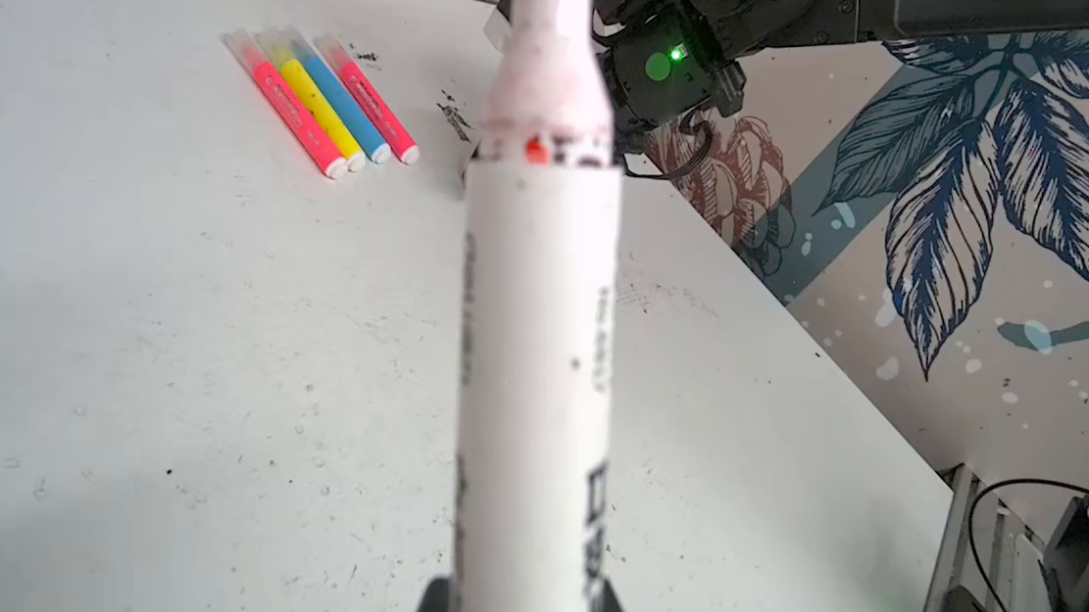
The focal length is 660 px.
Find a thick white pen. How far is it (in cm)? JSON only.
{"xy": [540, 178], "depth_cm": 5.8}
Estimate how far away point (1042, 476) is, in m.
0.62
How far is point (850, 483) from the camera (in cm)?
52.3
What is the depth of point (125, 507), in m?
0.24
